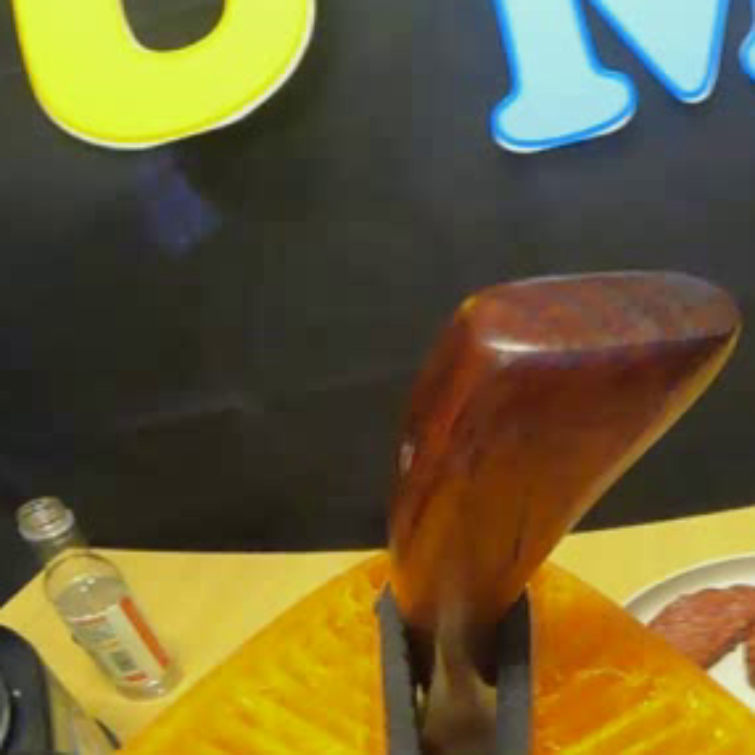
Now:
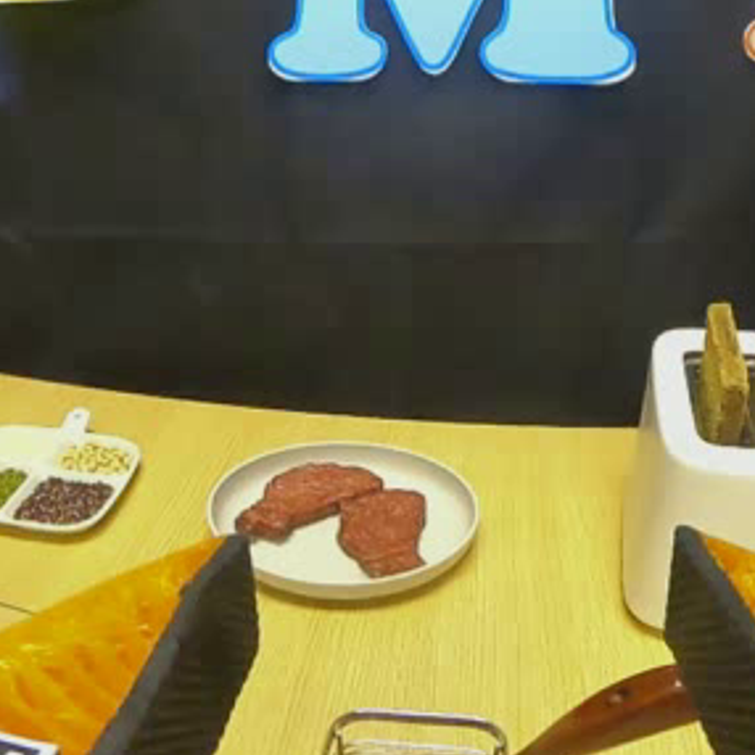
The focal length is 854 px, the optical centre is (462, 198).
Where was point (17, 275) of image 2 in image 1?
[271, 439]
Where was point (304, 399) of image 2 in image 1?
[630, 510]
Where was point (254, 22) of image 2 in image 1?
[463, 92]
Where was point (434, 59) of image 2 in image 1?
[691, 83]
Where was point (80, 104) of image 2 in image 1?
[290, 231]
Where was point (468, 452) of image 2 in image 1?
out of view
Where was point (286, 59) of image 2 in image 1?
[516, 127]
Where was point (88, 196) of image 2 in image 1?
[332, 335]
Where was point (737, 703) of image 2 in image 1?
on the gripper
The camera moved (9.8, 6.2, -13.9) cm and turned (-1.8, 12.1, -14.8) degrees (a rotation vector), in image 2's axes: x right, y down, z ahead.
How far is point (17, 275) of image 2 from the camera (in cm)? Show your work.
Same point in image 1: (271, 439)
Lens distortion: too large to triangulate
Depth by eye ≈ 83.2 cm
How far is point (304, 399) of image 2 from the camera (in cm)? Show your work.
Same point in image 1: (630, 510)
Lens distortion: too large to triangulate
Depth by eye ≈ 89.1 cm
